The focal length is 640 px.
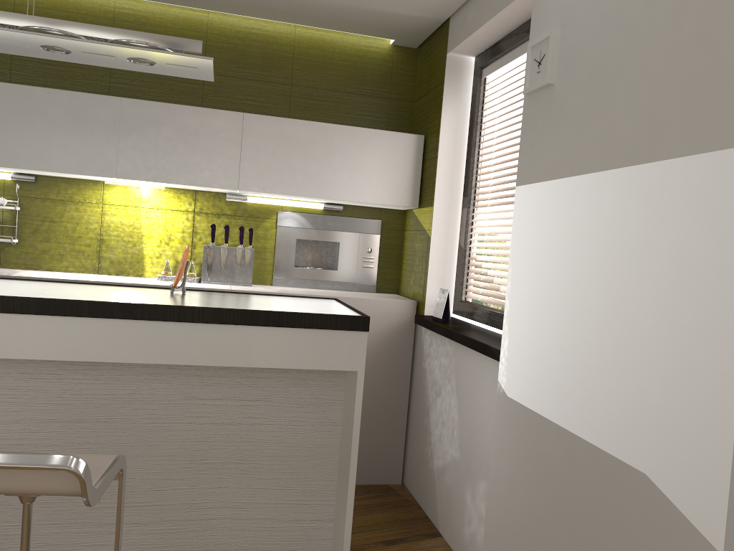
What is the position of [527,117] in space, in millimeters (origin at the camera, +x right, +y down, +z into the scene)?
(578, -568, 2283)

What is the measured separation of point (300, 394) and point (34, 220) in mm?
2191

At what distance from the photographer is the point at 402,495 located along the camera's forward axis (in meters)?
3.58

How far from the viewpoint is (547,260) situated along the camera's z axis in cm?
207

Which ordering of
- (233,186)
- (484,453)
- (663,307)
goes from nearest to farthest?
(663,307)
(484,453)
(233,186)

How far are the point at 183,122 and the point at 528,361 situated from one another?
2.32 metres

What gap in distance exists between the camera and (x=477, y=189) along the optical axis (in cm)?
351

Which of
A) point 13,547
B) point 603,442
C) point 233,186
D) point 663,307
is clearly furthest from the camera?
point 233,186

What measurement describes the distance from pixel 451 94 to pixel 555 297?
1.90 metres

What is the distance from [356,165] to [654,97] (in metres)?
2.24

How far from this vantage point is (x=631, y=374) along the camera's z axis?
1.62 m

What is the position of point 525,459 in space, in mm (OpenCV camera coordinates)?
(531, 615, 2125)

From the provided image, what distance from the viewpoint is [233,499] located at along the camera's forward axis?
7.79 feet

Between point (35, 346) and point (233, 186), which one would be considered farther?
point (233, 186)

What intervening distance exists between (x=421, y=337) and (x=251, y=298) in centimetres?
134

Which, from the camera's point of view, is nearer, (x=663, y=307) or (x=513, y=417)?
(x=663, y=307)

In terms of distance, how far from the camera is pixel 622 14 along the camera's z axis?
1.77m

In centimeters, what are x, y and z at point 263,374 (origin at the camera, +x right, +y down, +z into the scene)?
(-39, 37, 237)

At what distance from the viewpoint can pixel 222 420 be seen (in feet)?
7.71

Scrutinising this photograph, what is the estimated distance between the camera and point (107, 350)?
2.05 metres

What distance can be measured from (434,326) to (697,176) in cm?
193

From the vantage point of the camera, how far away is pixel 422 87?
12.9 feet

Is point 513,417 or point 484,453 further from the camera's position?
point 484,453
